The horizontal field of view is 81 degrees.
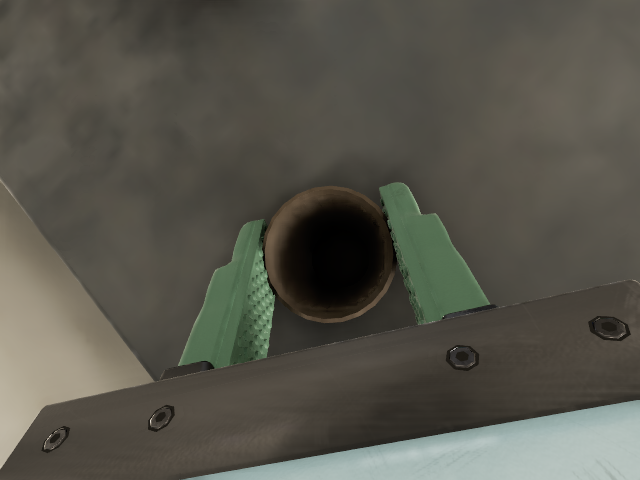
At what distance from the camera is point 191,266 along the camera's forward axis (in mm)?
187

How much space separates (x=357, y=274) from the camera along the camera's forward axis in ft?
0.550

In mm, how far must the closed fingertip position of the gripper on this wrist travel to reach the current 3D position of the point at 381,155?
48

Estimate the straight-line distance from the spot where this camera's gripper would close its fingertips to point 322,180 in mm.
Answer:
35

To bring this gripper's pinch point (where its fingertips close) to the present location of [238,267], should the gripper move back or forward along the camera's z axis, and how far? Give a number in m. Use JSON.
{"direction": "back", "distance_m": 0.030}

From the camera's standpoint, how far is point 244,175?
187mm

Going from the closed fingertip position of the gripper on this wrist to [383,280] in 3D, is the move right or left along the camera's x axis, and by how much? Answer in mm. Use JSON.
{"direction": "right", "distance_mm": 19}

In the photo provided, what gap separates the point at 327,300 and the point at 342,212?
3.5cm

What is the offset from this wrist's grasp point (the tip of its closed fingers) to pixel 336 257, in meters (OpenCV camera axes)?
(0.005, 0.014, 0.017)

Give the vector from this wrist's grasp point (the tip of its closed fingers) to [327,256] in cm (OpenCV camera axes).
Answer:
(0.1, 1.4, 1.8)

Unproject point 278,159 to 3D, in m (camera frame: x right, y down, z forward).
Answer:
(-0.020, -0.039, 0.185)

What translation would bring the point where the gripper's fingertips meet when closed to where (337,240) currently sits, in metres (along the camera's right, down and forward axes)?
(0.005, 0.007, 0.018)

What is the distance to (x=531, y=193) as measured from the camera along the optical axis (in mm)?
164

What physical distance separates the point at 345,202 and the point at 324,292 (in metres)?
0.041

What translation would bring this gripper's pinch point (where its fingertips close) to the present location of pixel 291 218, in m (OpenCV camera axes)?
(-0.013, -0.001, -0.012)

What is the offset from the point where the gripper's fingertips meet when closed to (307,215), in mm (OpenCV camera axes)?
(-8, -3, -6)

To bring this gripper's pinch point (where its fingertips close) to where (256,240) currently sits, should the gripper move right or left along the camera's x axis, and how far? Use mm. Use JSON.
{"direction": "left", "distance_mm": 26}

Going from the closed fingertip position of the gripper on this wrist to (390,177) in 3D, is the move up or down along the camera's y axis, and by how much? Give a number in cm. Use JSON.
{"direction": "up", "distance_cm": 2.2}

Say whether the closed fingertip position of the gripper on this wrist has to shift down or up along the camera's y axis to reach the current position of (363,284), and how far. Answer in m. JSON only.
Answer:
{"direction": "down", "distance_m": 0.025}

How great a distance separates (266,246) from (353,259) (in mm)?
49
